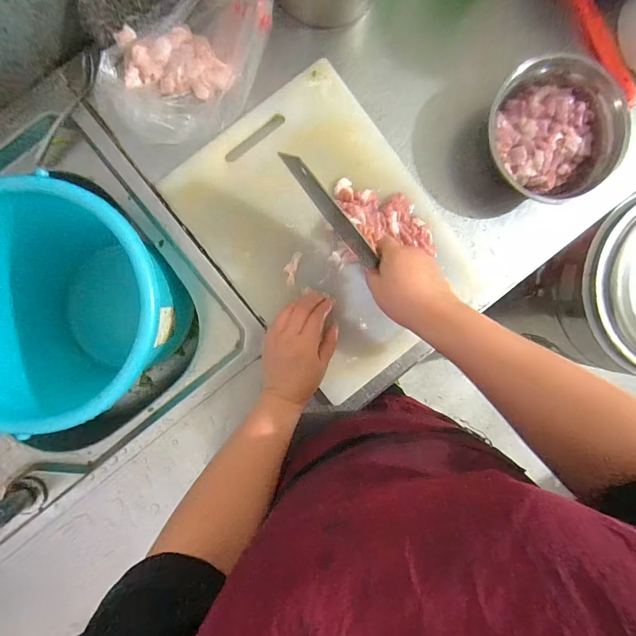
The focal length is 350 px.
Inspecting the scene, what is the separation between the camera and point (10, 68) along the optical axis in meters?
0.422

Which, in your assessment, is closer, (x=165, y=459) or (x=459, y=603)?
(x=459, y=603)

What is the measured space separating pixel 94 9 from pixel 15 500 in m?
0.614

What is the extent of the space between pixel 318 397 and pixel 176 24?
1.657 feet

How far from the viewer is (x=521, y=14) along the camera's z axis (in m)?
0.519

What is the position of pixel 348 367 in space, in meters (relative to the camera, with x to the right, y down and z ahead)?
(0.042, 0.069, 0.491)

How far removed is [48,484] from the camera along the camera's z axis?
484 mm

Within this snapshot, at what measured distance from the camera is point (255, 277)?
18.79 inches

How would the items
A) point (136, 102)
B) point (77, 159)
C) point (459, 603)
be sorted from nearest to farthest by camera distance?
1. point (459, 603)
2. point (136, 102)
3. point (77, 159)

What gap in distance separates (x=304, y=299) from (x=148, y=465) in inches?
12.49

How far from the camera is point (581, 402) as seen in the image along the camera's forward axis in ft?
0.929

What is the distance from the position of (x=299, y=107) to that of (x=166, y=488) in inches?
21.77

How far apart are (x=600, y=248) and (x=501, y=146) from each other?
1.226 ft

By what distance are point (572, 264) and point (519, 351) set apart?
558 mm

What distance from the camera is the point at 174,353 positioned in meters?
0.643

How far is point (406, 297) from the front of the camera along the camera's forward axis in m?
0.355

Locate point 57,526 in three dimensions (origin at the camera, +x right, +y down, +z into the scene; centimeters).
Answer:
(-35.9, 28.7, 48.7)

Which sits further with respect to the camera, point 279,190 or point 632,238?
point 632,238

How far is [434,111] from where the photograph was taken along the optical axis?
1.656 feet

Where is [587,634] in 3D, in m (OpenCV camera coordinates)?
(0.097, 0.114, 0.127)

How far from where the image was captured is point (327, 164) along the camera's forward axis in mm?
473

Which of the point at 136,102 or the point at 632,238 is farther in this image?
the point at 632,238

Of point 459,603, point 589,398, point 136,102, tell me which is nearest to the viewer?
point 459,603
